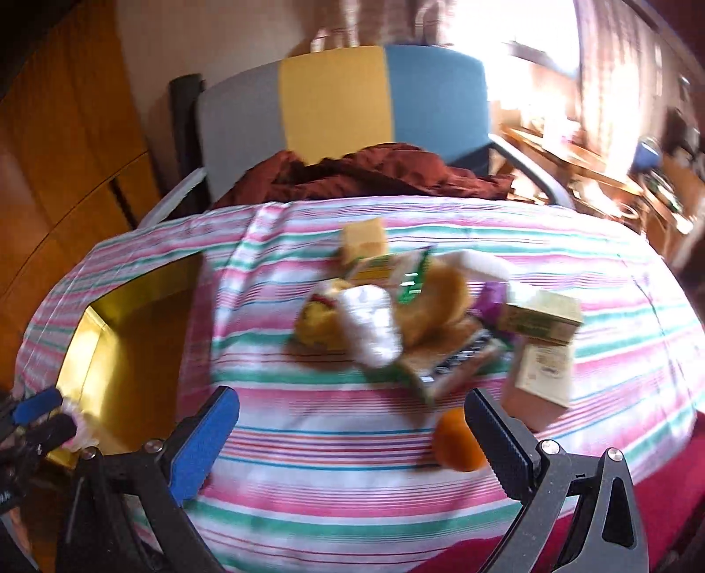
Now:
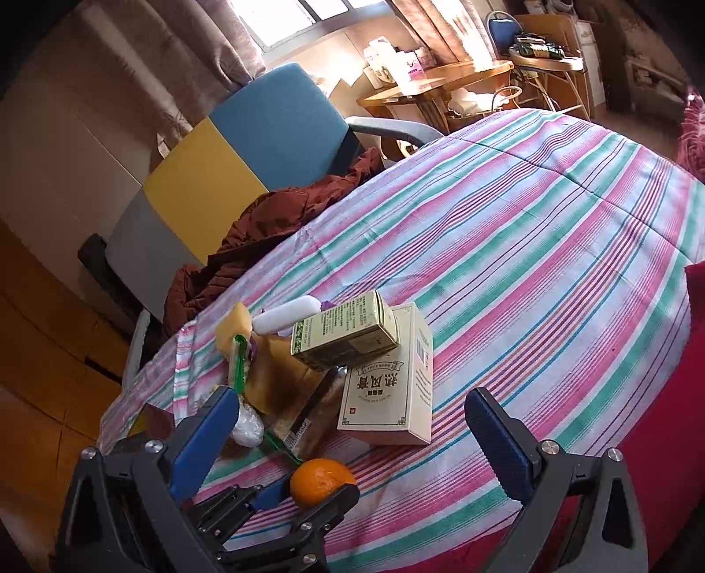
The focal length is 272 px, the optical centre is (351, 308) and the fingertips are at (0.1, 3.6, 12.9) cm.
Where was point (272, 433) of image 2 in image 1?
[400, 363]
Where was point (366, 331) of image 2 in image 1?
[572, 322]
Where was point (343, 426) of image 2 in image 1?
[524, 385]
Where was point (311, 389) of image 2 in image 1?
[464, 340]
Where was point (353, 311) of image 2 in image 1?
[562, 302]
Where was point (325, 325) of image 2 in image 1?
[543, 298]
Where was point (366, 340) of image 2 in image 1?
[562, 328]
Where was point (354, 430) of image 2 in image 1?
[532, 393]
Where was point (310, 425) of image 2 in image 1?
[455, 372]
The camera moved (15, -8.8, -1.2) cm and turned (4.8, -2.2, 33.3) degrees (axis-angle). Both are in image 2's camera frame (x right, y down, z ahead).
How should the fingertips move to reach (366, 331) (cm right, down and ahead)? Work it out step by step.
In image 1: (572, 322)
Lens distortion: too large to triangulate
Depth ≈ 16.8 cm
Right of the camera = (x − centre x) × depth ÷ focal length = (366 − 351) × 16.8 ÷ 272 = 0.9 cm
Down from the camera = (y − centre y) × depth ÷ focal length = (331 − 308) × 16.8 ÷ 272 = 1.4 cm
From the fingertips = (right, down, depth) − fingertips = (0.9, 1.4, 16.8) − (0.1, 3.6, 12.9) = (0.8, -2.2, 3.9) cm
Would the fingertips close on that exact spot? no
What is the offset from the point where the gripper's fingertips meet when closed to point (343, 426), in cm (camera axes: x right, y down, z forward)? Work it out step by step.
In image 1: (524, 385)
Lens distortion: too large to triangulate
Depth ≈ 16.7 cm
Right of the camera ≈ -0.5 cm
Down from the camera ≈ 7.7 cm
From the fingertips = (right, down, depth) − fingertips = (-0.5, 7.7, 16.7) − (0.1, 3.6, 12.9) = (-0.6, 4.1, 3.8) cm
Would the fingertips close on that exact spot? no
